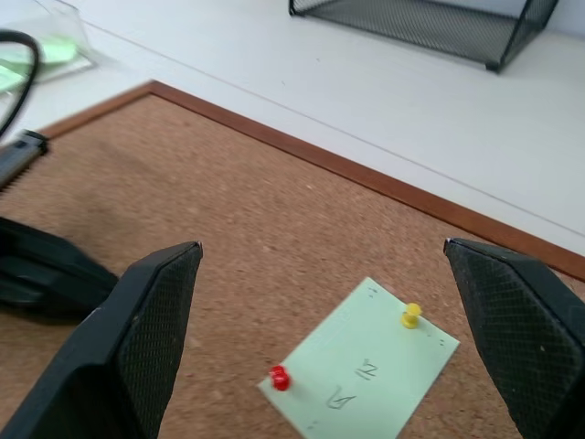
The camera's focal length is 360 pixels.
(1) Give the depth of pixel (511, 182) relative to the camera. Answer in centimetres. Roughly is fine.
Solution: 26
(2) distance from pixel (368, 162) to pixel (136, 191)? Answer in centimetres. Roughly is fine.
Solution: 17
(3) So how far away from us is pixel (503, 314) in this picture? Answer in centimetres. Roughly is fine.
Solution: 8
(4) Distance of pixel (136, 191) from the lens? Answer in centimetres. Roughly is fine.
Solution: 23
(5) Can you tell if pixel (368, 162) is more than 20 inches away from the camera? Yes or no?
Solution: No.
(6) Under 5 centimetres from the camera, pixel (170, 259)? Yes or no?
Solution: No.
